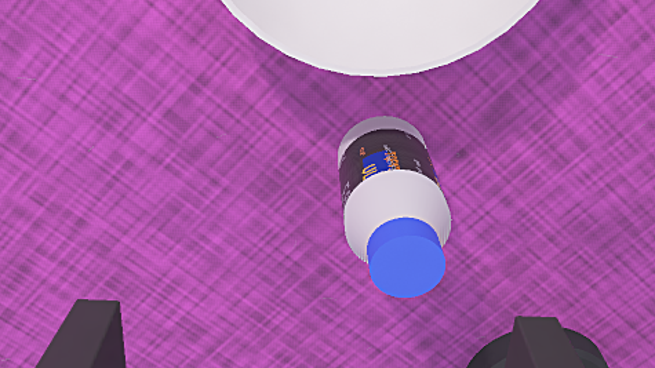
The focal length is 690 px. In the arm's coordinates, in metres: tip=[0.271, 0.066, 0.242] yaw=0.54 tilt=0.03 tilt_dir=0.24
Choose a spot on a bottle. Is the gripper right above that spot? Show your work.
Bottle: pixel (393, 206)
Spot straight below the gripper: (306, 16)
Offset right in the picture ≈ 0.037 m
Offset up in the picture ≈ -0.064 m
Picture right, in the arm's axes = (cos(yaw), sin(yaw)) = (cos(0.54), sin(0.54)) = (0.858, 0.514)
Picture up, in the arm's axes = (-sin(yaw), cos(yaw)) = (-0.514, 0.858)
Move = offset right × picture right + offset up × picture up = 0.037 × (0.858, 0.514) + (-0.064) × (-0.514, 0.858) = (0.065, -0.036) m
New position = tip + move = (0.271, 0.066) + (0.065, -0.036) = (0.336, 0.030) m
Length of the move = √(0.065² + (-0.036)²) = 0.074 m
Lined up (within 0.02 m)? 0.074 ≥ 0.02, so no
